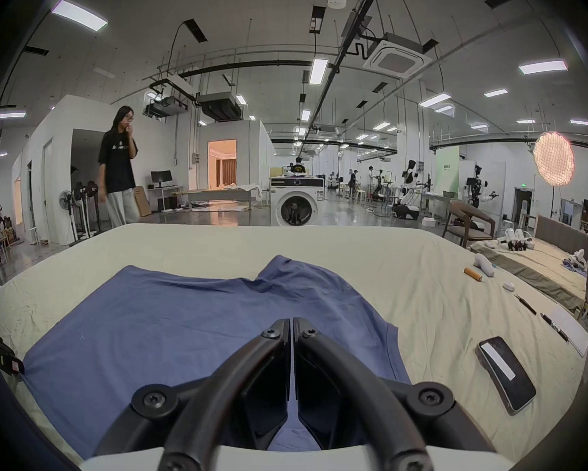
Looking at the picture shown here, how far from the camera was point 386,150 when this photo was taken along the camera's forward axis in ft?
23.57

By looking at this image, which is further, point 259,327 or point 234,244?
point 234,244

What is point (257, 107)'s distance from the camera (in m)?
7.68

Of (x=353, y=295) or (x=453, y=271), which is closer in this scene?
(x=353, y=295)

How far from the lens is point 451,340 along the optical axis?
0.776 feet

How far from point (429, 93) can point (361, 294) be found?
9468mm

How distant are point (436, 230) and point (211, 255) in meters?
4.41

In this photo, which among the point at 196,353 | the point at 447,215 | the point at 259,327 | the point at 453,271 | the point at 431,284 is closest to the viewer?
the point at 196,353

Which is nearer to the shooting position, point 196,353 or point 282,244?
point 196,353

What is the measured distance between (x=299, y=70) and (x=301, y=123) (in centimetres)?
237.1

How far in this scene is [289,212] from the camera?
2.23 m

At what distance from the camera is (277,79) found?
6346 mm

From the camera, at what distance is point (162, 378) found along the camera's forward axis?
178 millimetres

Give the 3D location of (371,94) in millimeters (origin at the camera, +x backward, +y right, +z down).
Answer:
(-6871, 3511, -6430)

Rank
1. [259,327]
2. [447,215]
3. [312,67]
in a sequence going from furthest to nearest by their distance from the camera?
[447,215]
[312,67]
[259,327]

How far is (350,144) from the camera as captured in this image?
24.084 ft

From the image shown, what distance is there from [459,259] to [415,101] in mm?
8061

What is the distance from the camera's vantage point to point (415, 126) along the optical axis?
18.083 feet

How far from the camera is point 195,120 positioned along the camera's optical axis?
5599 mm

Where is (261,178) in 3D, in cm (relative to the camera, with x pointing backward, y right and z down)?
(-700.1, -122.3, -214.2)

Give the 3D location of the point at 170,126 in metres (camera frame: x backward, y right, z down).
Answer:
(-5.199, -4.346, -3.838)

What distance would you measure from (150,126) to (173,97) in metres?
1.15

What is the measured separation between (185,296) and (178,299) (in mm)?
19
